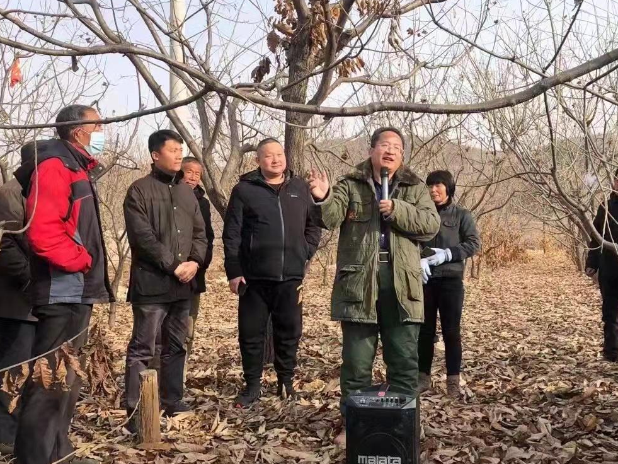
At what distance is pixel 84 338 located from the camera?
3.36 m

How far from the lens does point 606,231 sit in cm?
590

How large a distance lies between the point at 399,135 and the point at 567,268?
13.9m

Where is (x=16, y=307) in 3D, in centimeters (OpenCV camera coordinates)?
(-170, 44, 405)

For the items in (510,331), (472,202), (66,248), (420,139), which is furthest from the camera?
(472,202)

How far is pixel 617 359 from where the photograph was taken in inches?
229

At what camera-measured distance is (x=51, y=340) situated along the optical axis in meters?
3.21

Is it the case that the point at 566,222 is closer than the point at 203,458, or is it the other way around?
the point at 203,458

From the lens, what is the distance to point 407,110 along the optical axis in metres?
2.08

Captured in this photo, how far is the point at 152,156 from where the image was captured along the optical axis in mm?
4666

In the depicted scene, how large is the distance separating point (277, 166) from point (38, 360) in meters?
2.35

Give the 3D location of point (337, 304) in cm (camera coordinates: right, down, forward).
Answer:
(16, 40, 381)

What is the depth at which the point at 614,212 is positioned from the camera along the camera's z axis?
5767 millimetres

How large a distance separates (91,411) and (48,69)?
3.89m

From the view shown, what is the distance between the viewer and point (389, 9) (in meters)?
4.03

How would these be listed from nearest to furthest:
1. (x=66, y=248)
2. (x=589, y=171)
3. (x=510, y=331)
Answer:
(x=66, y=248) < (x=589, y=171) < (x=510, y=331)

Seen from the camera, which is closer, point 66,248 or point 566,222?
point 66,248

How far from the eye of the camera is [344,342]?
389 cm

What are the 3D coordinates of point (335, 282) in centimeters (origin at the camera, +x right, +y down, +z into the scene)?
(15, 29, 387)

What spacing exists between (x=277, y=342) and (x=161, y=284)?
0.99m

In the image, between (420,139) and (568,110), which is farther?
(420,139)

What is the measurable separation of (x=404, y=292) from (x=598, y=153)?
6.22 feet

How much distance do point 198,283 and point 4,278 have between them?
1302mm
